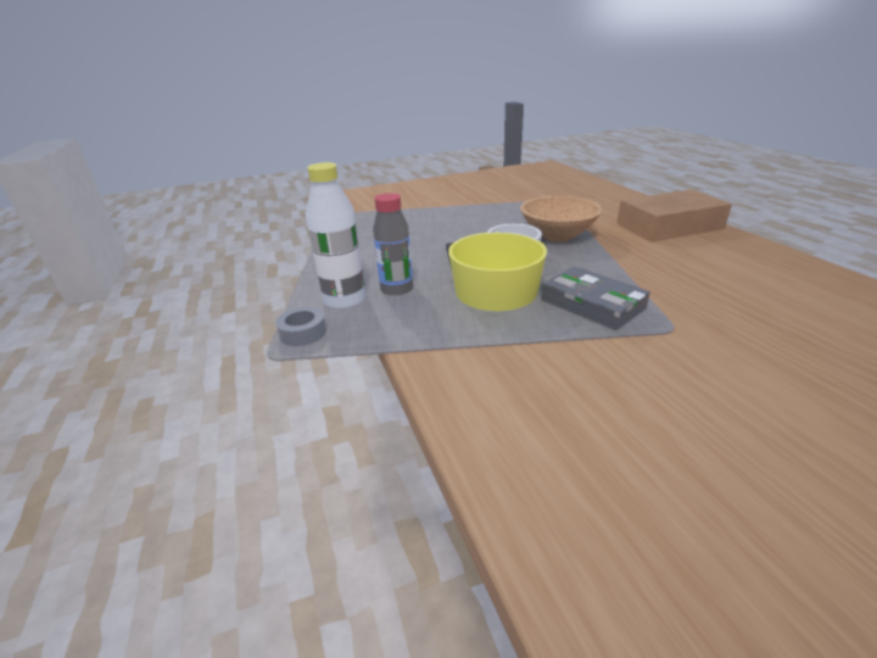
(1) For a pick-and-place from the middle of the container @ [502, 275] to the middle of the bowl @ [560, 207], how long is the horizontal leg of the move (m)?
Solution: 0.200
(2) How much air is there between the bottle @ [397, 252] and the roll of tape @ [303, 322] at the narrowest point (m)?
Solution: 0.091
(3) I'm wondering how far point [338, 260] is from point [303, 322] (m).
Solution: 0.079
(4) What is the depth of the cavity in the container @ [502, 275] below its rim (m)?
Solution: 0.052
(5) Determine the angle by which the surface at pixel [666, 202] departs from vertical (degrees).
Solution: 90
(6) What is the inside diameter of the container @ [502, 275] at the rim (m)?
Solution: 0.107
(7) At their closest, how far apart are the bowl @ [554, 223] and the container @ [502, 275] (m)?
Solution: 0.086
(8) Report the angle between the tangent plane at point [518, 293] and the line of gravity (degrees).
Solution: 7
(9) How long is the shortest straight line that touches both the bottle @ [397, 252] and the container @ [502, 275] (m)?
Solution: 0.048
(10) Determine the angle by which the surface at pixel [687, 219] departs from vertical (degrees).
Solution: 0
